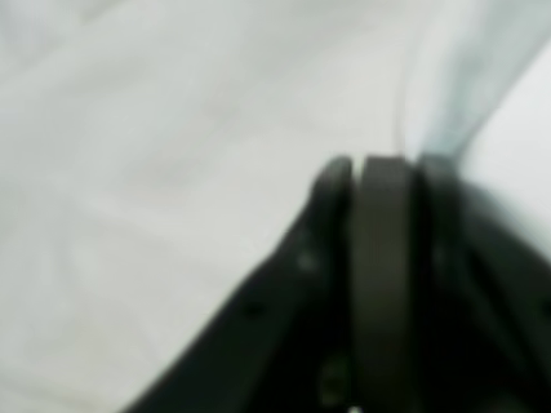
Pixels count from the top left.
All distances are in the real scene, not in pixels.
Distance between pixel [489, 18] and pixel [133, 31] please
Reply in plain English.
That's roughly 95 mm.

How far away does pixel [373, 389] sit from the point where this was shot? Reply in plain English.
It's roughly 93 mm from the lens.

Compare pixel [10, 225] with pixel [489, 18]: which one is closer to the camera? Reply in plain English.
Pixel [489, 18] sits closer.

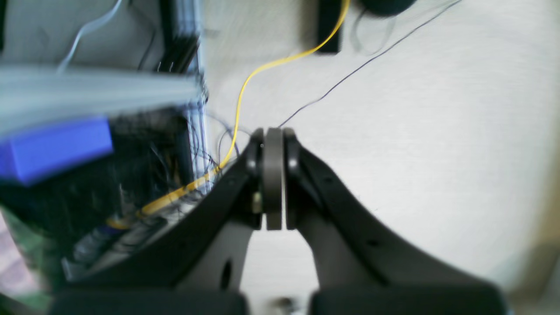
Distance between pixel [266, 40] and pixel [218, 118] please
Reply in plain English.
That's roughly 263 mm.

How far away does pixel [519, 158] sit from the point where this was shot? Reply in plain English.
It's roughly 729 mm from the lens.

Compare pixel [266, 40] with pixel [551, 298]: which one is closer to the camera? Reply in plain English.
Pixel [266, 40] sits closer.

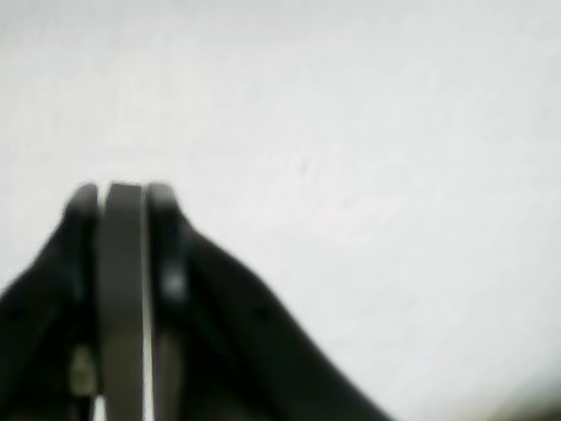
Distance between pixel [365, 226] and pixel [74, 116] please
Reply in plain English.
That's roughly 349 mm.

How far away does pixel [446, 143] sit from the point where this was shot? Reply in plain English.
It's roughly 691 mm from the lens.

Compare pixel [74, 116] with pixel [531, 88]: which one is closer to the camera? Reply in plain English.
Pixel [74, 116] sits closer.

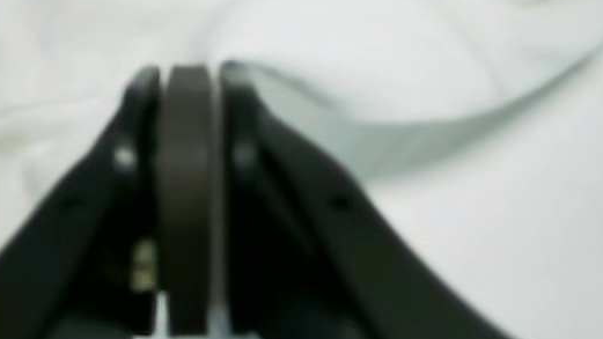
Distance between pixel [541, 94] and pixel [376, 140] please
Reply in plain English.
That's roughly 45 mm.

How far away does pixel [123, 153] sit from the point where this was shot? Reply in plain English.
It's roughly 91 mm from the lens.

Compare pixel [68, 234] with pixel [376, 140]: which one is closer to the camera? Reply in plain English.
Pixel [68, 234] sits closer.

